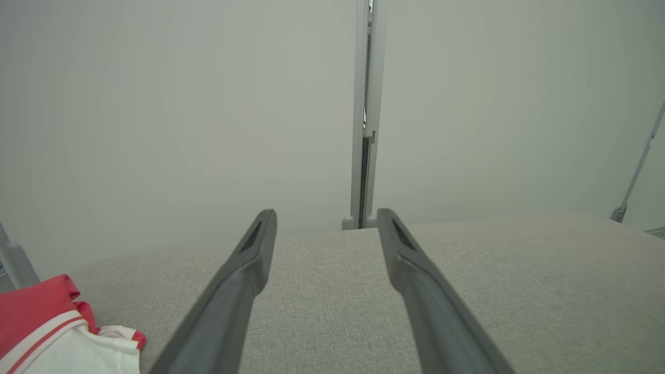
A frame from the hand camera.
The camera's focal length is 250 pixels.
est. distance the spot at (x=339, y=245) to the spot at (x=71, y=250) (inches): 31.8
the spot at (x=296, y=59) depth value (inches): 24.2
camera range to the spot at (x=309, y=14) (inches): 23.0
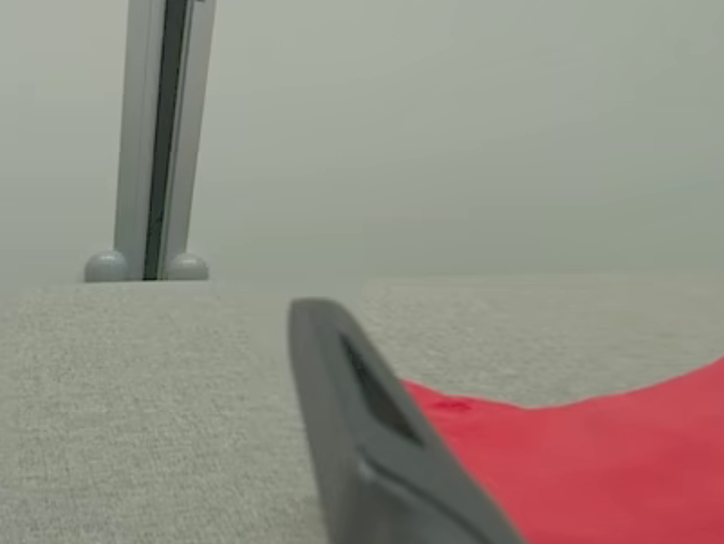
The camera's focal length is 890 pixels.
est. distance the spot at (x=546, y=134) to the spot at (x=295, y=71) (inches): 10.2
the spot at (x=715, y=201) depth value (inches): 39.3
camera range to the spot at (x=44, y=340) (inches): 15.4
